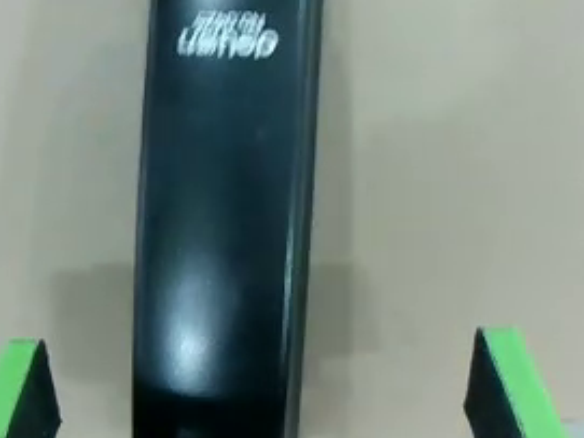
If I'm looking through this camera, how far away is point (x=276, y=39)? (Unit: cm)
12.7 cm
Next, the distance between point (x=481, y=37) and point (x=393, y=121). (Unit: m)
0.027 m
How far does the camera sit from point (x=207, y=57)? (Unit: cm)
12.7 cm
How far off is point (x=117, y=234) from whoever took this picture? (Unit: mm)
176 mm
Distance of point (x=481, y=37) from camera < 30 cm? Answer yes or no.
Yes
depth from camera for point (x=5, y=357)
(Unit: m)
0.127 m
